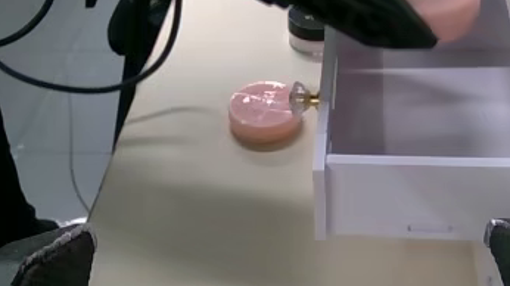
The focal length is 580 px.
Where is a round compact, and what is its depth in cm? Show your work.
Location: (263, 120)
Edges: (229, 113), (297, 113)
Apparent size = 297 − 229 = 68 px
Real size ≈ 4.8 cm
Depth = focal length × real size ÷ apparent size = 580 × 4.8 ÷ 68 = 40.9 cm
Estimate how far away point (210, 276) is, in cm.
32.6
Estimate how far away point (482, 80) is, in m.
0.312
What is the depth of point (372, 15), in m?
0.254
